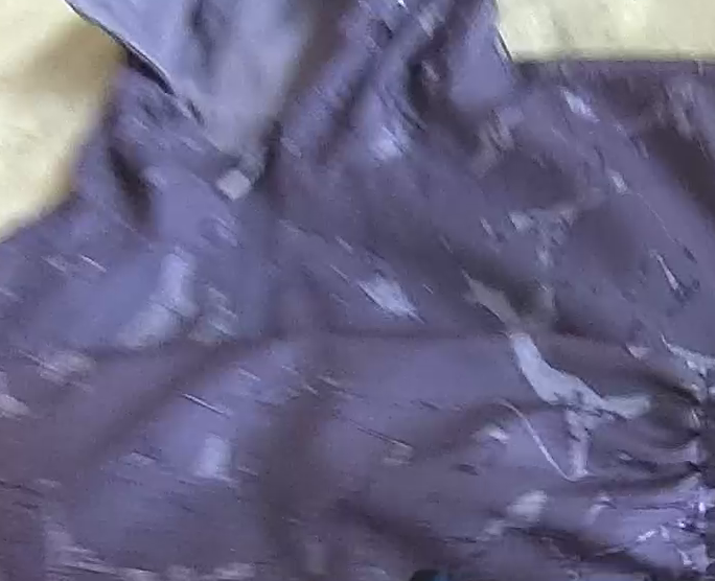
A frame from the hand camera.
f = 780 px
If you measured straight from the point at (573, 418) to the purple hooded jacket at (491, 310) with a ruler, what would you get? In inches, please.
about 1.7 inches
How far does the purple hooded jacket at (491, 310) lie from the point of view of this shot? In inches, please.
about 8.5 inches
10 inches: is the point at (573, 259) farther than that from the camera? (Y/N)
N
How far away from the viewer does the point at (16, 330) sit? In inches, please.
about 12.0 inches
Measure how far the point at (117, 440) and the point at (86, 121) are from each other. In inches, please.
about 7.7 inches
